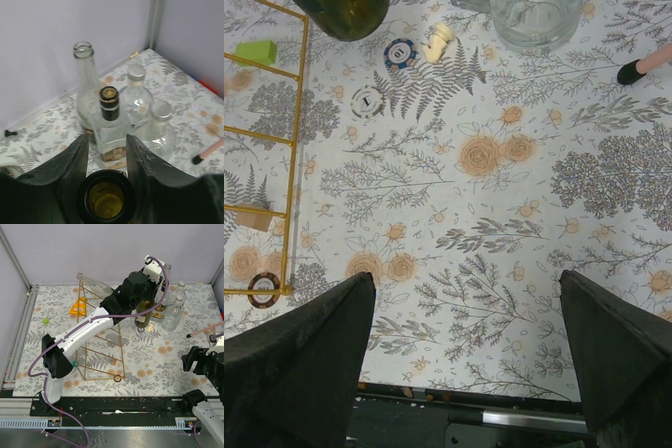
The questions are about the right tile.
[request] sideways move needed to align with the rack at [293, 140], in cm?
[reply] left: 19.9 cm
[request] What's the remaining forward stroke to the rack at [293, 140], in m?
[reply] 0.289 m
